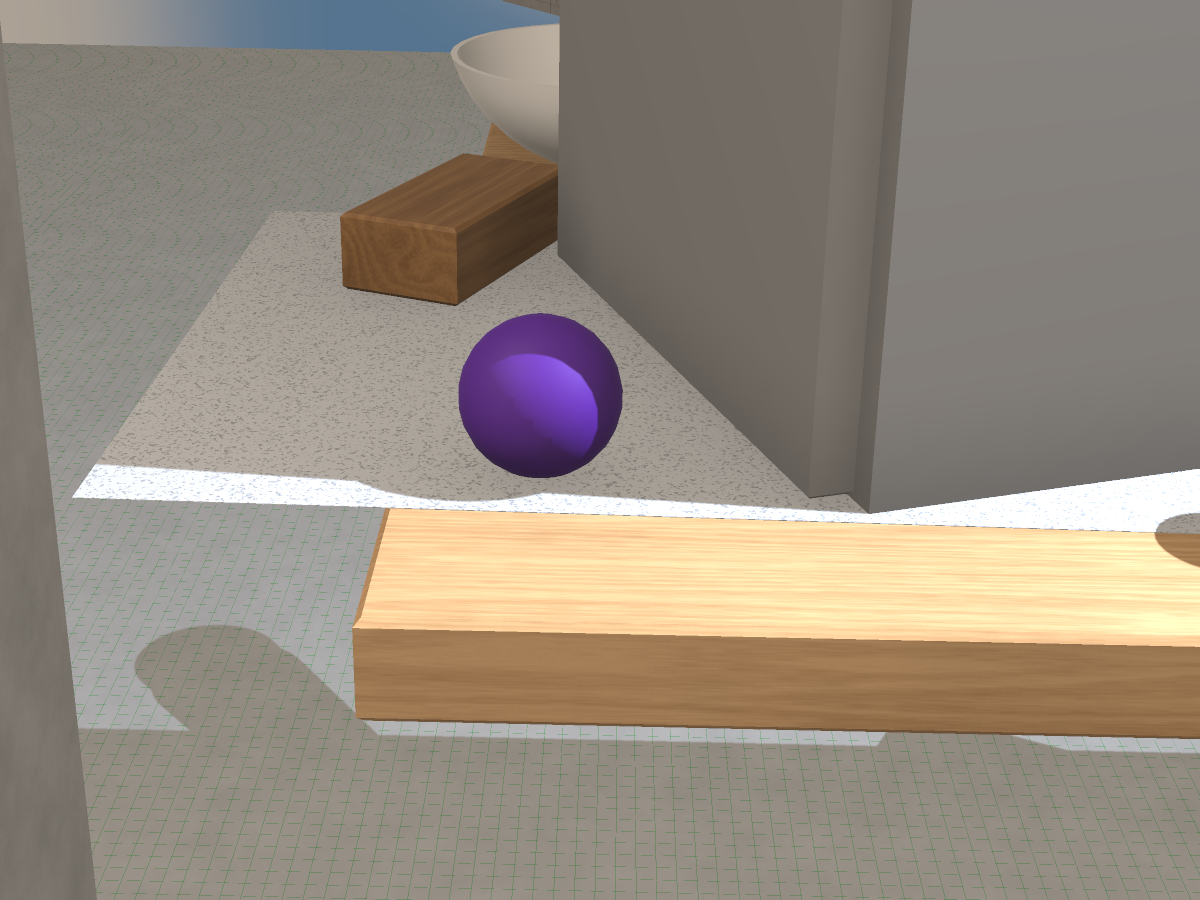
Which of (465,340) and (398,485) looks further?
(465,340)

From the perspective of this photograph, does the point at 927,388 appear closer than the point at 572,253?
Yes

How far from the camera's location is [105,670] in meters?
2.028

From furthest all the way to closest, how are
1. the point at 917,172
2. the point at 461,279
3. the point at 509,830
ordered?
the point at 509,830 > the point at 461,279 > the point at 917,172

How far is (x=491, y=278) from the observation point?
0.691m

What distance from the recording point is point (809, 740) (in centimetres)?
192.5

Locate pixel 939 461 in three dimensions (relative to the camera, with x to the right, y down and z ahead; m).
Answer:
(0.095, 0.003, 0.517)

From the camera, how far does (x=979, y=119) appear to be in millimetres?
479

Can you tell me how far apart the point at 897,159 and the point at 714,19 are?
95mm

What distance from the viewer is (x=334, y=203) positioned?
12.183ft

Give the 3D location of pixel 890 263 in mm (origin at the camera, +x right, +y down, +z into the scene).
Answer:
(76, -49, 487)

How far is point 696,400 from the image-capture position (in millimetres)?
592

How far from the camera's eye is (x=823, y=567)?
48.7 centimetres

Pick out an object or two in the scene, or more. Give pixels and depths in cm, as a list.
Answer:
- ball (540,395): 50.6 cm

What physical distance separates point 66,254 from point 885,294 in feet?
10.127

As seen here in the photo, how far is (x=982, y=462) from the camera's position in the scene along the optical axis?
20.57 inches

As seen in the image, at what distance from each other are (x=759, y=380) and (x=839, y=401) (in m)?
0.038

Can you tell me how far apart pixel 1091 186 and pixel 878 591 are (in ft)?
0.412
